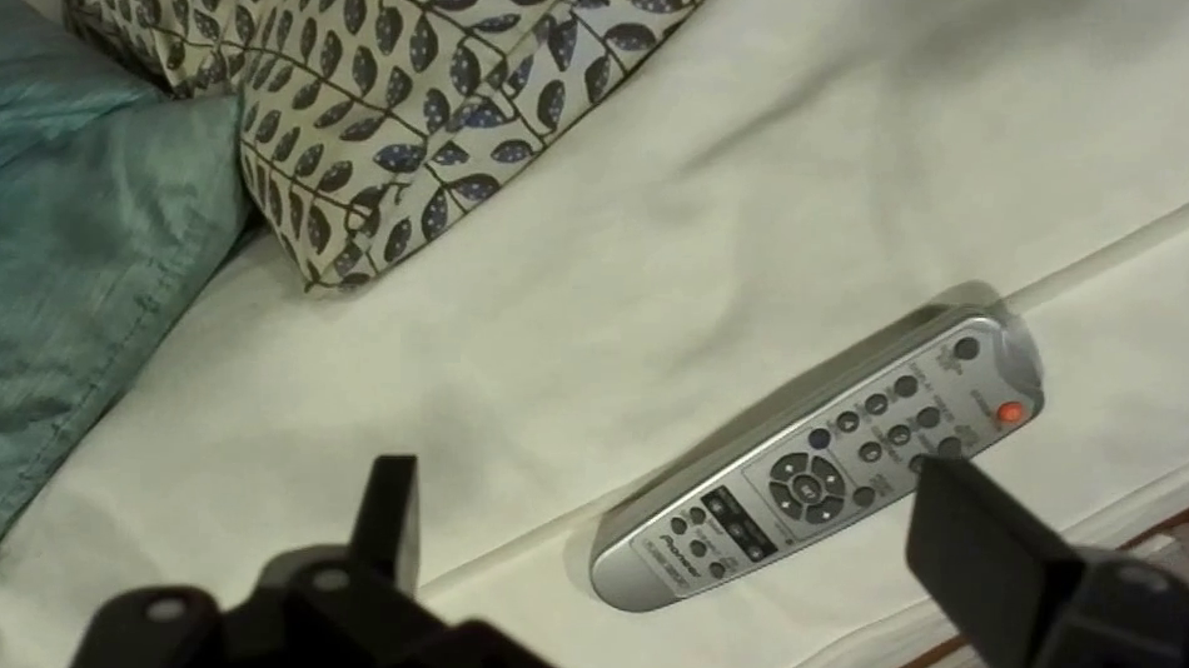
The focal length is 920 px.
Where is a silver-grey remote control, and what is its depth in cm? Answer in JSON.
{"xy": [939, 388], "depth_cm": 29.6}
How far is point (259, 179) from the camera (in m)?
0.408
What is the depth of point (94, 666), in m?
0.098
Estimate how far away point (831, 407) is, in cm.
30.4
